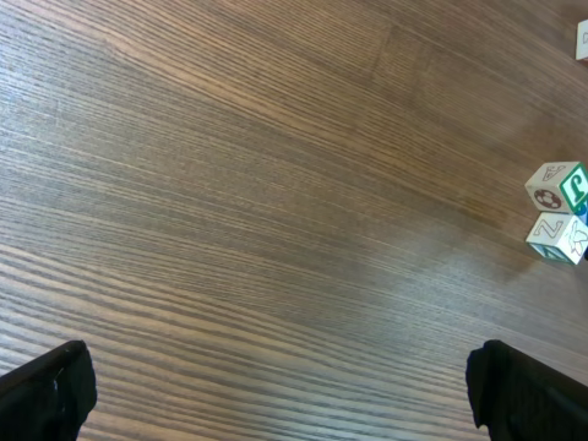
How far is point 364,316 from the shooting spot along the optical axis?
0.295 meters

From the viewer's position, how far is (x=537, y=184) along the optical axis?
1.060 ft

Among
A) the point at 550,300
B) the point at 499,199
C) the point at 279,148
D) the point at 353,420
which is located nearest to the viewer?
the point at 279,148

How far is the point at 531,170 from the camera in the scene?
1.092 ft

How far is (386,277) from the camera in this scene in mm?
298

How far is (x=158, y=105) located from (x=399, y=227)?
0.186 m

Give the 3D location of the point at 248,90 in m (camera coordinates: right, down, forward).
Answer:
(-0.029, -0.083, 0.253)

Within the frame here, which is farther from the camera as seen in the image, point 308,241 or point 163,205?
point 308,241

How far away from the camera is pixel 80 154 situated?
0.226 m

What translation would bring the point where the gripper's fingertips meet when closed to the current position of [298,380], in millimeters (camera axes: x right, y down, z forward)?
(6, 80, 188)

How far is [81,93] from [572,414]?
252mm

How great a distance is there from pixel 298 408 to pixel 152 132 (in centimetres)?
21.4

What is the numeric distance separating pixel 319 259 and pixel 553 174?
202mm

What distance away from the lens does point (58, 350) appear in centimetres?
8.4

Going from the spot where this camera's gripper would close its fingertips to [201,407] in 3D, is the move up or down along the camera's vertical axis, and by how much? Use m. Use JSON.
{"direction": "down", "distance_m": 0.091}

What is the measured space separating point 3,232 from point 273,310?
0.168 m

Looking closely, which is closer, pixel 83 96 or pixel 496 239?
pixel 83 96

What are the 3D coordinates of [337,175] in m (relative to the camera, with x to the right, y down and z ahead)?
(0.030, -0.031, 0.278)

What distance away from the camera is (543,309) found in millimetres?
353

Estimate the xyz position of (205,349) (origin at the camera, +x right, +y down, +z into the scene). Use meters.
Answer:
(-0.059, 0.085, 0.260)

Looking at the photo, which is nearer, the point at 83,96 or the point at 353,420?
the point at 83,96

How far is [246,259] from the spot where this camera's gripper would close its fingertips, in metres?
0.170

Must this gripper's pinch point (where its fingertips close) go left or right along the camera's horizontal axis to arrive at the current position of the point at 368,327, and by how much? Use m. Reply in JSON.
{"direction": "right", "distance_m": 0.058}

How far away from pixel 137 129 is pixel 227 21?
0.087 meters

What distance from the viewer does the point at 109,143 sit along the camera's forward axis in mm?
230

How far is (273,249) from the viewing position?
0.880 ft

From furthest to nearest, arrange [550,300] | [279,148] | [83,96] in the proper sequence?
[550,300], [279,148], [83,96]
